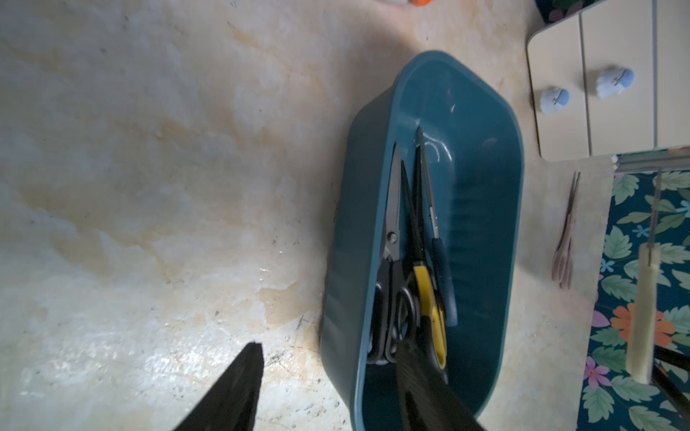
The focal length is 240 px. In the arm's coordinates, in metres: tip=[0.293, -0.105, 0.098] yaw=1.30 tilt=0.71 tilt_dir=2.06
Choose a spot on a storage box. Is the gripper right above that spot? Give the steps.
Storage box: at (482, 209)
Spot straight below the gripper: (269, 293)
Gap right in the image ≈ 0.196 m
Gap up in the image ≈ 0.056 m
Image right, in the arm's axes = (cos(yaw), sin(yaw)) = (cos(1.30), sin(1.30)) = (0.267, 0.964)
Image up, in the arm's axes = (-sin(yaw), cos(yaw)) = (-0.964, 0.267)
Move = gap right · image right + gap up · image up = 0.196 · (0.267, 0.964) + 0.056 · (-0.964, 0.267) = (-0.002, 0.204) m
New position = tip + move = (0.293, -0.105) + (-0.002, 0.204) = (0.291, 0.099) m
Length of the move = √((-0.002)² + 0.204²) = 0.204 m
Lined up (within 0.02 m)? 0.204 ≥ 0.02, so no
